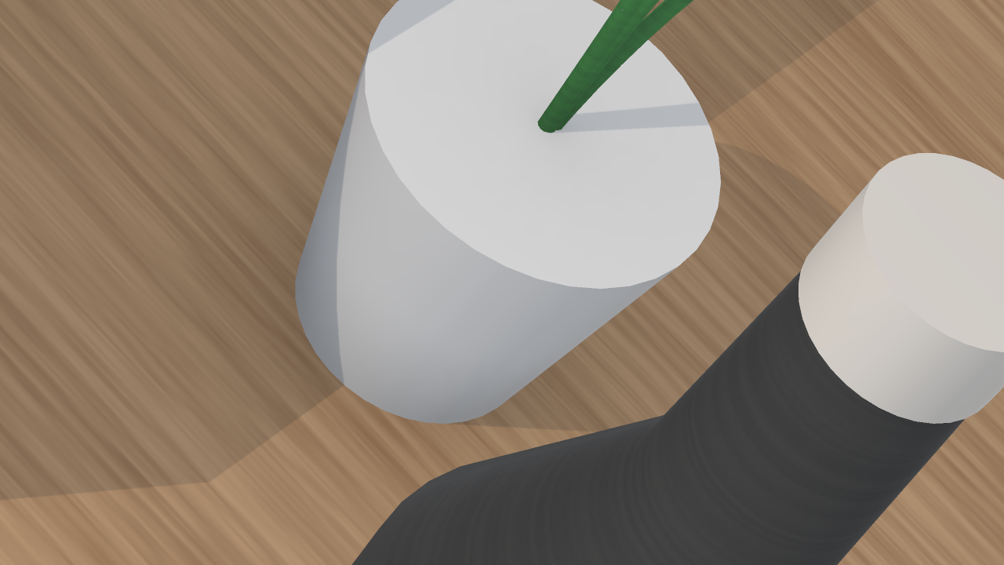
<question>Estimate the camera's range to the surface at 435,238.</question>
<answer>It's 0.673 m away.</answer>
<question>Measure the surface at 663,440 to the surface at 719,339, straight line.</question>
<answer>The distance is about 0.359 m.</answer>
<question>Next, the distance between the surface at 573,522 and the surface at 301,272.</question>
<answer>roughly 0.302 m</answer>
<question>What is the distance between the camera and the surface at 719,339?</question>
<answer>Roughly 0.790 m from the viewpoint.</answer>
